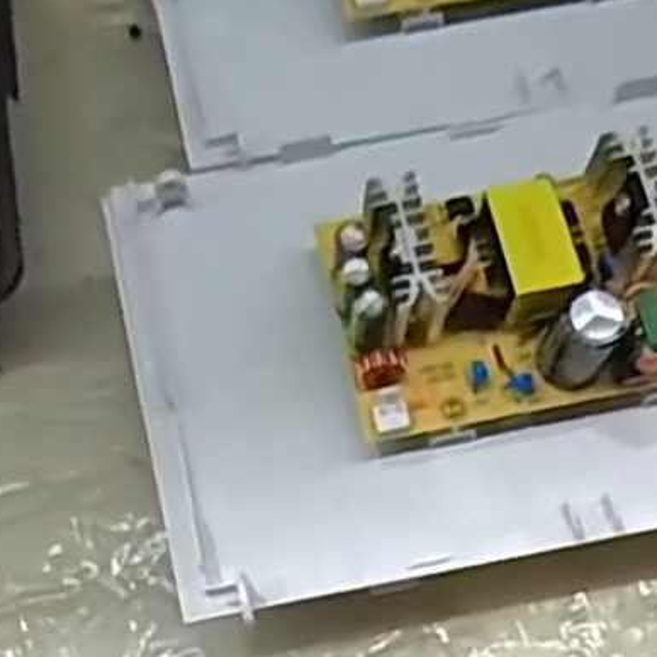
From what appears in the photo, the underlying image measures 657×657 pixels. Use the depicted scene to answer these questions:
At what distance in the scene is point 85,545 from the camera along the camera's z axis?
31.7 cm

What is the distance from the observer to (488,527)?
0.28 m

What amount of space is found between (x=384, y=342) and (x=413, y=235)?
0.087 ft

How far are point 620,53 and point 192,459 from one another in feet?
0.55

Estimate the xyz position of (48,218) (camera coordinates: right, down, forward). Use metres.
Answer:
(-0.086, -0.033, 0.357)

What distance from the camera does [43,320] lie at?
0.35 meters

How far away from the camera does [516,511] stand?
283 millimetres

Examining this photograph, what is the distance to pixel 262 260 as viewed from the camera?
12.20 inches

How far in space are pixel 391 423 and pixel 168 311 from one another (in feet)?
0.22

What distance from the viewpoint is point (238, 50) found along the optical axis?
33.5 cm

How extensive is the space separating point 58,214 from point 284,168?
0.267 ft

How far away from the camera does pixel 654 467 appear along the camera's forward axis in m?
0.29

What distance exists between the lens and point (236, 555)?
0.895 feet

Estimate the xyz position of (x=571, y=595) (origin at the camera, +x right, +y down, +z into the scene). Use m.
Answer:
(0.067, 0.074, 0.318)

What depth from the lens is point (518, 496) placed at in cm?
28.5

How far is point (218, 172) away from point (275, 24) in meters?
0.05

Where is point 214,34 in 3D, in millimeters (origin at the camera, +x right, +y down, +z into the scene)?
(-33, -82, 338)

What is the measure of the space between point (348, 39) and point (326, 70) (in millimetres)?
13
